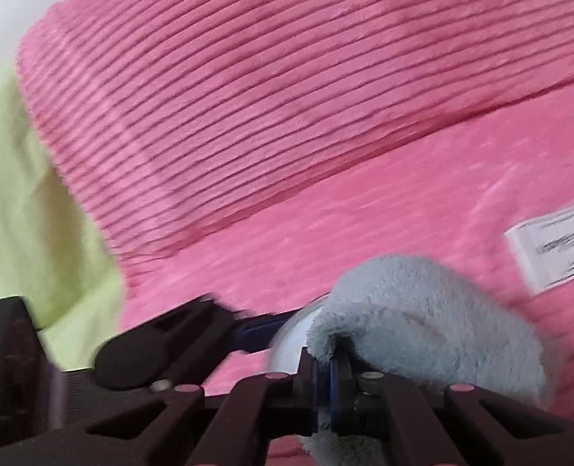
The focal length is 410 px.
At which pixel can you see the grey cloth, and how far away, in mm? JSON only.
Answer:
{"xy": [426, 329], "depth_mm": 127}

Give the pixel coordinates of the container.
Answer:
(291, 340)

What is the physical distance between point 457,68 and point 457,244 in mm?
256

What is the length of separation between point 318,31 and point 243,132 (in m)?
0.157

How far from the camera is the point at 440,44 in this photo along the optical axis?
1.416ft

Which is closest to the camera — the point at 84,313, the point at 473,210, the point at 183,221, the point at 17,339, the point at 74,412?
the point at 17,339

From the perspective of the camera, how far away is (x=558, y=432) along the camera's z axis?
0.056m

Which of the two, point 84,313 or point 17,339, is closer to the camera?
point 17,339

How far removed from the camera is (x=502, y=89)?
43.3cm

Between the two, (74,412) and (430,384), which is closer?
(430,384)

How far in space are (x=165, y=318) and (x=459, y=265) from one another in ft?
0.693

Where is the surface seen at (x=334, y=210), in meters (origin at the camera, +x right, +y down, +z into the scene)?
(0.053, -0.026, 0.459)

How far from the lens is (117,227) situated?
619 mm

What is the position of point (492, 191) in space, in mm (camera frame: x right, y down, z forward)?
(181, -39, 332)

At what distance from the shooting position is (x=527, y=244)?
0.267 meters

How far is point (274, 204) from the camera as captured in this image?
1.821 feet

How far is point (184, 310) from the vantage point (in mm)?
231

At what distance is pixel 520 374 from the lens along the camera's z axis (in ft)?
0.389

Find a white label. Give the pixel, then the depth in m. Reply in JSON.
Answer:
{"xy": [572, 244], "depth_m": 0.242}

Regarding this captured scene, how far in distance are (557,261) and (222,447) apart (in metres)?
0.266
